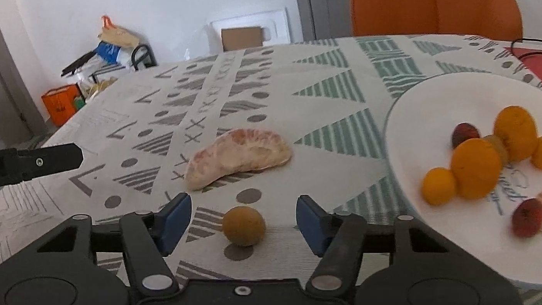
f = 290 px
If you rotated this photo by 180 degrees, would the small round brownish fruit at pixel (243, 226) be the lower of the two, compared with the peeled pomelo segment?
no
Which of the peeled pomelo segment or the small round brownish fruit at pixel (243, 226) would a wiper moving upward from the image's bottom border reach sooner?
the small round brownish fruit
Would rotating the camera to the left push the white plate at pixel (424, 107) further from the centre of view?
yes
